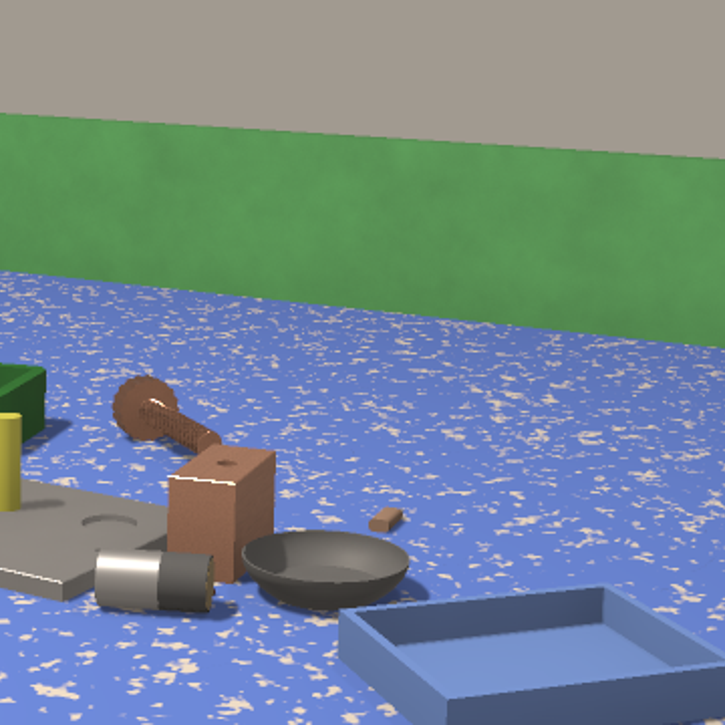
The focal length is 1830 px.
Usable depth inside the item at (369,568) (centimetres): 1.4
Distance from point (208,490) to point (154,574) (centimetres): 6.0
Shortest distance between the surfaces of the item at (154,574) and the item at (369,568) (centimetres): 1.5
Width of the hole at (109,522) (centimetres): 2.8
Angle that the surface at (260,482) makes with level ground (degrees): 90
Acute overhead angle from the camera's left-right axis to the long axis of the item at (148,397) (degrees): 61
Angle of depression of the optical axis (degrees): 12
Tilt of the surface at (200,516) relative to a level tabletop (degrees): 90
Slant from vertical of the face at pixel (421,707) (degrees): 0
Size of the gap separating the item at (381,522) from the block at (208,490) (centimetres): 5.6
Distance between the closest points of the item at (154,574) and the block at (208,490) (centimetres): 2.7
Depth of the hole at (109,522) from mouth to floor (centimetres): 0.3
